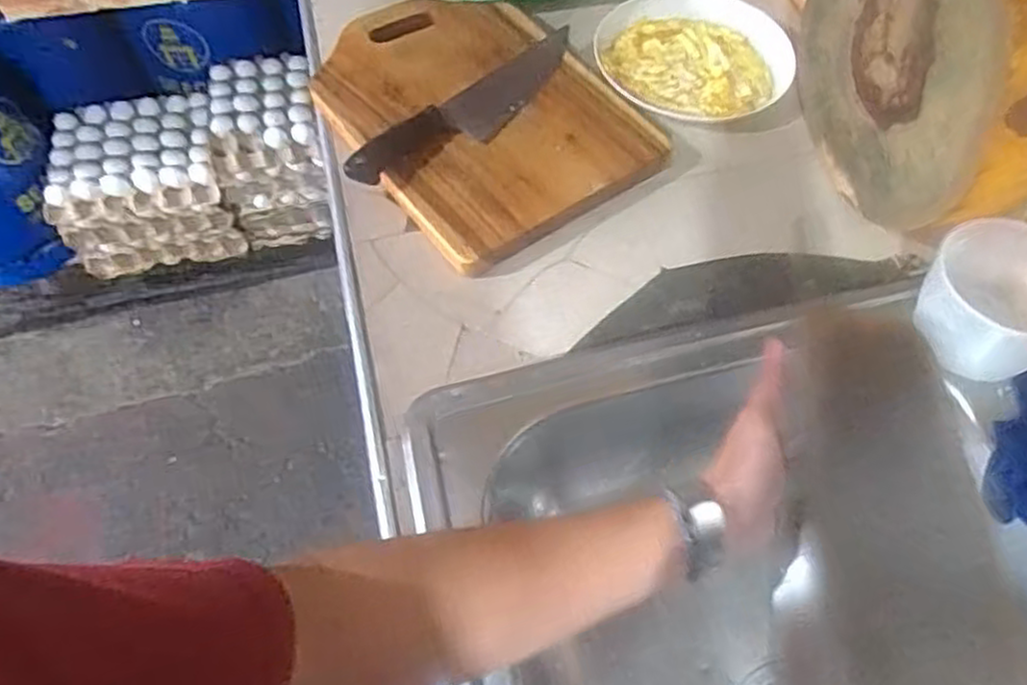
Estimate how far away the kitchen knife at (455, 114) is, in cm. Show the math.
Opposite edges: (346, 177), (567, 45)
True size across the line of sight ≈ 25.7 cm
Apparent size = √((567 − 346)² + (177 − 45)²) = 257 px
Focal length ≈ 730 px
Distance from the camera = focal length × true size ÷ apparent size = 730 × 25.7 ÷ 257 = 73.0 cm
